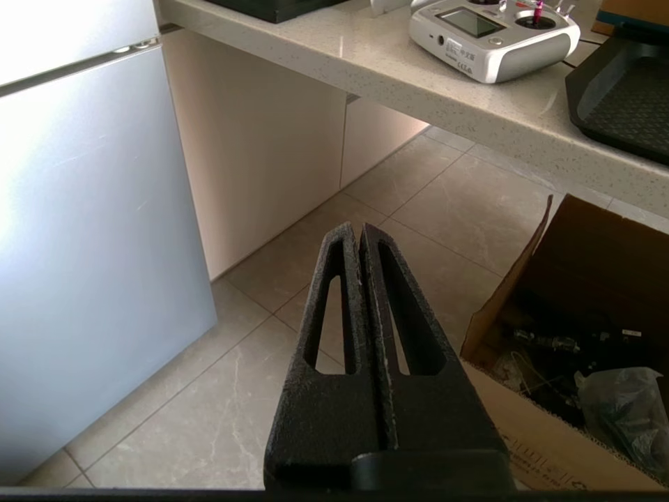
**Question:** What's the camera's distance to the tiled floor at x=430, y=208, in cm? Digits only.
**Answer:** 176.9

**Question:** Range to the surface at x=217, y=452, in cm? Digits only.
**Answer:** 105.7

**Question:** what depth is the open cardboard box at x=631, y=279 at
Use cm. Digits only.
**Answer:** 126.9

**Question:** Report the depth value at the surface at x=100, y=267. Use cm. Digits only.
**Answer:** 85.5

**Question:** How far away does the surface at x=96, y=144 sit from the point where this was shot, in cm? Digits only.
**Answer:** 73.3

